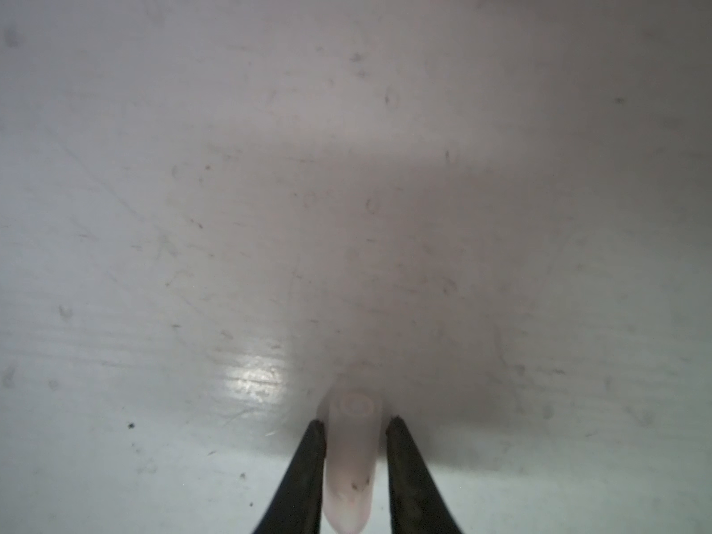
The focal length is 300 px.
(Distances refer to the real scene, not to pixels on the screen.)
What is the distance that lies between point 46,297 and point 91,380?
0.087ft

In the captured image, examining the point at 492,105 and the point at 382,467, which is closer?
the point at 492,105

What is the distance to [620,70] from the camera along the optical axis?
7.4cm

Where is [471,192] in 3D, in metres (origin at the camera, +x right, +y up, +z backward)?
(0.031, 0.019, -0.080)

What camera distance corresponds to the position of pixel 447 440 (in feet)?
0.32

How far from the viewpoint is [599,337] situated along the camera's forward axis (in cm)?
8.8

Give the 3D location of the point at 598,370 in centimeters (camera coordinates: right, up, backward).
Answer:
(7.2, -2.9, -9.0)

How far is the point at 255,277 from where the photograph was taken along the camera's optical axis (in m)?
0.09

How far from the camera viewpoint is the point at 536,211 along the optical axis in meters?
0.08

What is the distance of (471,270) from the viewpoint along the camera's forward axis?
0.09 m

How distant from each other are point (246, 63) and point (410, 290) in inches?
2.75

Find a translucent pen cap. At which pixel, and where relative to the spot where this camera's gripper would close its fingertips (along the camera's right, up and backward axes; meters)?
(352, 455), offset (0.000, -0.007, -0.001)

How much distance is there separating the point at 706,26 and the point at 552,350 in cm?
8.4

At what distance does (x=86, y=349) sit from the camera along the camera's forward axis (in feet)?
0.30

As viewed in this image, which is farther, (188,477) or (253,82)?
(188,477)

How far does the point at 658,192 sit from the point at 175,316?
0.451 feet

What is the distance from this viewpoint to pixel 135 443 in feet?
0.32
